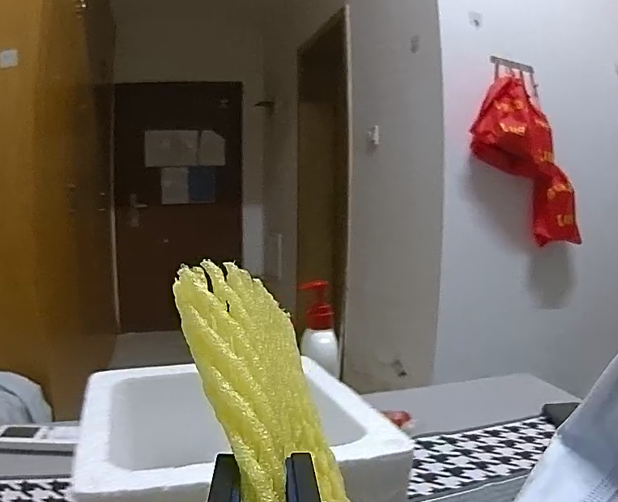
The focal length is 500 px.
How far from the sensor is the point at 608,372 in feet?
0.671

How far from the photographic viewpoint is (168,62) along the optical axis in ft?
12.499

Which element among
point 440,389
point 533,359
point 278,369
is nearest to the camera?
point 278,369

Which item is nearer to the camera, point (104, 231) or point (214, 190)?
point (104, 231)

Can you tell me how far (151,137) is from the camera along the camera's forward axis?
3.828 meters

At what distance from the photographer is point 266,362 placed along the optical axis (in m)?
0.118

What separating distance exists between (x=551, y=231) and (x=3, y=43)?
1.924 m

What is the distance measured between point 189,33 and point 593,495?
4287 mm

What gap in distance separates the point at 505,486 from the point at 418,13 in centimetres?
166.8

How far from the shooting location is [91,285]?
2517 millimetres

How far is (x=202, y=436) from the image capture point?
35.9 centimetres

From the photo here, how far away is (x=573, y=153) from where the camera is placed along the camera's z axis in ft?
5.784

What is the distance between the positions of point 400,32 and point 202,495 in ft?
6.338

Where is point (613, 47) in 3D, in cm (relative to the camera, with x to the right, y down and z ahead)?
(137.2, -97.7, 181.7)

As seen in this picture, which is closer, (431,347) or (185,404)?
(185,404)

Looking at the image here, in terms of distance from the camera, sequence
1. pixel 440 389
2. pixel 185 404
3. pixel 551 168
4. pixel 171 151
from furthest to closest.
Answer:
pixel 171 151 > pixel 551 168 > pixel 440 389 > pixel 185 404

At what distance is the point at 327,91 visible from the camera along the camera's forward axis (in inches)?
113.06

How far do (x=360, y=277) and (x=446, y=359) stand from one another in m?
0.693

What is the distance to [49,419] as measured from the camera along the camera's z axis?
4.346ft

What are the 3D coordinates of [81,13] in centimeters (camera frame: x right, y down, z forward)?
(-101.9, -117.3, 199.5)

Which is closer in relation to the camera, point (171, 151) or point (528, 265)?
point (528, 265)

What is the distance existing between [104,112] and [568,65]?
2912 millimetres

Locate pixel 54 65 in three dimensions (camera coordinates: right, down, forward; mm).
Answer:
(-876, -706, 1538)
